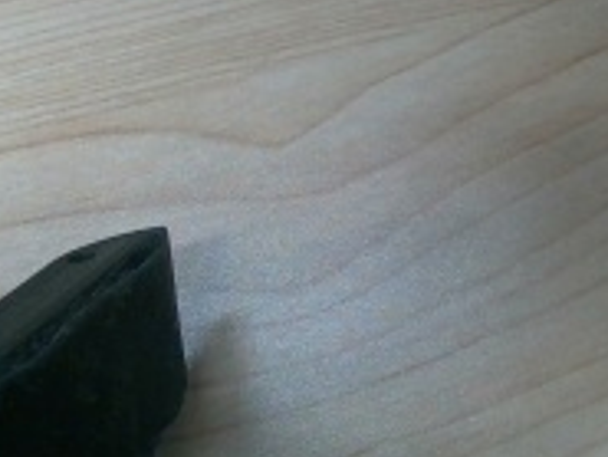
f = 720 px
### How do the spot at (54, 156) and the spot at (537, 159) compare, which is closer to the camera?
the spot at (537, 159)

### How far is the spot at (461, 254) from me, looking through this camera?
Roughly 116 mm.

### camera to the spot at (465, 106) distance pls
Roughly 135 mm from the viewpoint.

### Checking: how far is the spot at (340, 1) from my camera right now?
158 mm, roughly.

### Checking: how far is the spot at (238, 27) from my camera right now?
Looks like 160 mm.

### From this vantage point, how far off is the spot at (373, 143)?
It's roughly 134 mm from the lens.

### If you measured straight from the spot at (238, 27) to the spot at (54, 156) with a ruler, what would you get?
Roughly 46 mm in a straight line.

